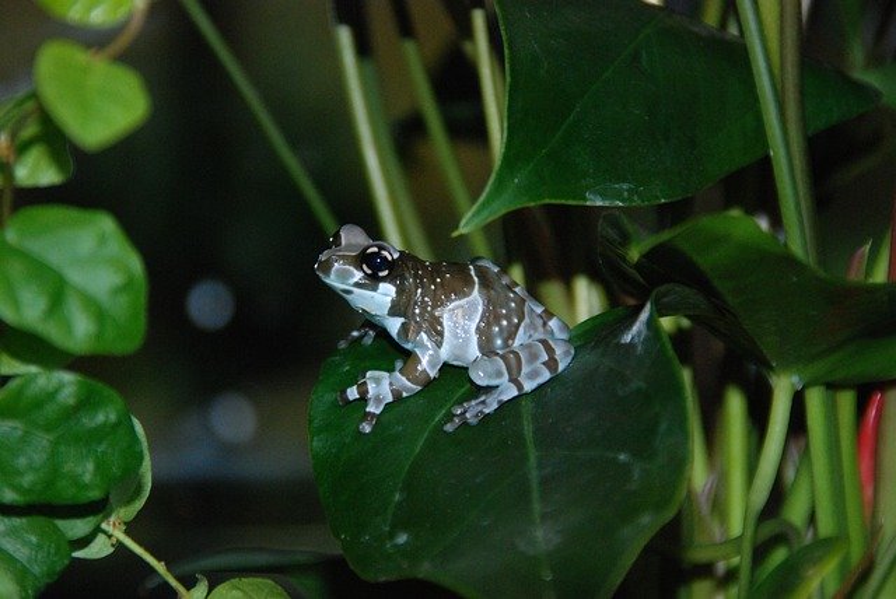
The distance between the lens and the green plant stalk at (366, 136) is 431 mm.
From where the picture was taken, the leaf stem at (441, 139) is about 433 mm away.
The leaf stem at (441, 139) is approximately 5 mm in width.
